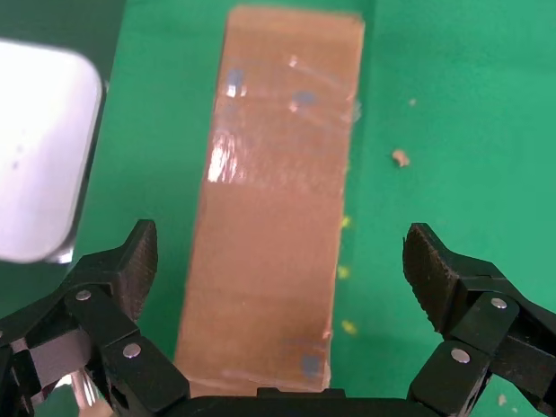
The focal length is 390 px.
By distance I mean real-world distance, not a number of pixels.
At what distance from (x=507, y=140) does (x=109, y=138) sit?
0.398 metres

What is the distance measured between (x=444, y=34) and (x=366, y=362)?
1.072 feet

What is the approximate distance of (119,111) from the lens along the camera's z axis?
0.413 meters

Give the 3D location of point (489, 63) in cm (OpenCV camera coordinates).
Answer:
(20.7, -14.2, 39.2)

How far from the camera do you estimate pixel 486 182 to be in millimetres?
375

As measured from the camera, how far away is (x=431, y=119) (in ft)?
1.269

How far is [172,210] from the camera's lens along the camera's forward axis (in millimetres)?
391

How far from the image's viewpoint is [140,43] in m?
0.426

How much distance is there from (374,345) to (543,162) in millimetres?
233

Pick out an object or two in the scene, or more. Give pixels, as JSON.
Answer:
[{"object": "box", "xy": [280, 144]}]

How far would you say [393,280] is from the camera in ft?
1.195

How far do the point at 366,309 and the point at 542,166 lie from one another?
0.694ft

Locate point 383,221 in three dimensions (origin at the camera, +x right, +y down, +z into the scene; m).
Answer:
(0.098, 0.012, 0.374)

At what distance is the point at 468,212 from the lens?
37.1 cm

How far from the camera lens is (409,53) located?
398mm
